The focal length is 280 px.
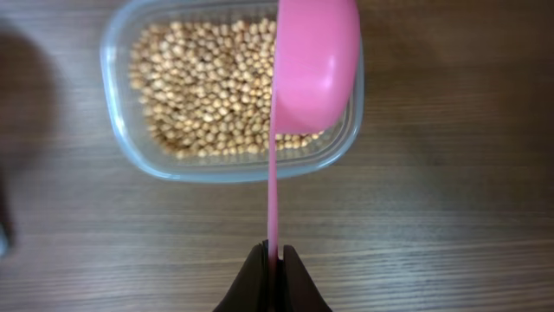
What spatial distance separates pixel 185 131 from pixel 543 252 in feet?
1.21

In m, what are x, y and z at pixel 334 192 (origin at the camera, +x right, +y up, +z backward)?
(0.058, -0.035, -0.267)

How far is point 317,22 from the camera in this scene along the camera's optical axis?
0.12 meters

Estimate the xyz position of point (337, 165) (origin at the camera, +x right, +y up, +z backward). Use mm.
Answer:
(59, -9, -262)

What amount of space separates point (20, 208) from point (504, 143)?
1.512ft

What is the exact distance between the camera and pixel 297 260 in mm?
80

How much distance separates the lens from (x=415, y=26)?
0.24 m

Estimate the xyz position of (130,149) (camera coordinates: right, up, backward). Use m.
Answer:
(-0.093, 0.004, -0.180)

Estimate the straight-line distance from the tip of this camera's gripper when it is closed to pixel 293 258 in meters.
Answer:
0.02

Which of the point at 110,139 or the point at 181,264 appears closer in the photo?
the point at 110,139

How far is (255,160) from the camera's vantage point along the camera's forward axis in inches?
7.82

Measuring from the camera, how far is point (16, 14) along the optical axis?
23.0 centimetres

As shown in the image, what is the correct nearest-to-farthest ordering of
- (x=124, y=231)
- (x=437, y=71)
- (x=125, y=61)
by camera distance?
(x=125, y=61)
(x=437, y=71)
(x=124, y=231)

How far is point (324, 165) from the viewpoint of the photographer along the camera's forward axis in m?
0.18

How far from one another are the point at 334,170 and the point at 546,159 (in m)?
0.20

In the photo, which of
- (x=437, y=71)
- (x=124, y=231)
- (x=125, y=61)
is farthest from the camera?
(x=124, y=231)

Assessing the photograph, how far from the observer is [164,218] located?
0.27 metres

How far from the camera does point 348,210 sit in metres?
0.27

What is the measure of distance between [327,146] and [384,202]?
0.381 feet

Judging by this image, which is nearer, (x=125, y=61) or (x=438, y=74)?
(x=125, y=61)

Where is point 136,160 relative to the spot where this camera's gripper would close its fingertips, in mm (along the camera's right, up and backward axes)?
(-89, 31, -87)

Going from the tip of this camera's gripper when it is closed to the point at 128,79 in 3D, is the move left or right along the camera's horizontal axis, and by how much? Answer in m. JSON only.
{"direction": "left", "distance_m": 0.095}

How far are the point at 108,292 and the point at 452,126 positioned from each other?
37.3cm

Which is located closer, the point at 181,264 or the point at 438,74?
the point at 438,74

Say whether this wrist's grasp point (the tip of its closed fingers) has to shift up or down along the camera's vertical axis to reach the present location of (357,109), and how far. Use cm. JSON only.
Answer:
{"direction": "up", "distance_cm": 6.4}

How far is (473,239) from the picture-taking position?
28.0 cm
